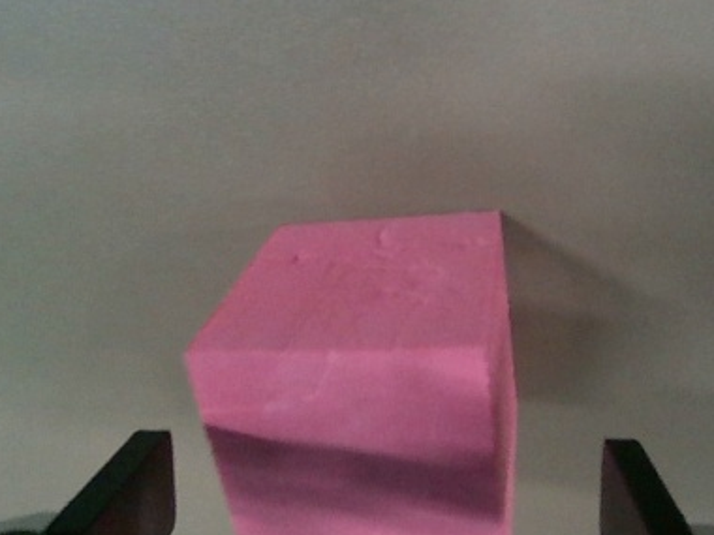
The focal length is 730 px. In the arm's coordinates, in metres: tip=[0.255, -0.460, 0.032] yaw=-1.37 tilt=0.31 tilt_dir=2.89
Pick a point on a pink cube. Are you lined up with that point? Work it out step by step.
Pink cube: at (363, 389)
Where the gripper would land: (388, 474)
Gap right in the picture: about 0.002 m
Gap up in the picture: about 0.038 m
Picture right, in the arm's axes = (cos(yaw), sin(yaw)) = (cos(-1.37), sin(-1.37)) = (0.199, -0.980)
Picture up, in the arm's axes = (-sin(yaw), cos(yaw)) = (0.980, 0.199)
Move = gap right * picture right + gap up * picture up = 0.002 * (0.199, -0.980) + 0.038 * (0.980, 0.199) = (0.038, 0.006) m
New position = tip + move = (0.255, -0.460) + (0.038, 0.006) = (0.293, -0.454) m
Length of the move = sqrt(0.038^2 + 0.006^2) = 0.038 m
Lined up (within 0.02 m)? 0.038 >= 0.02, so no
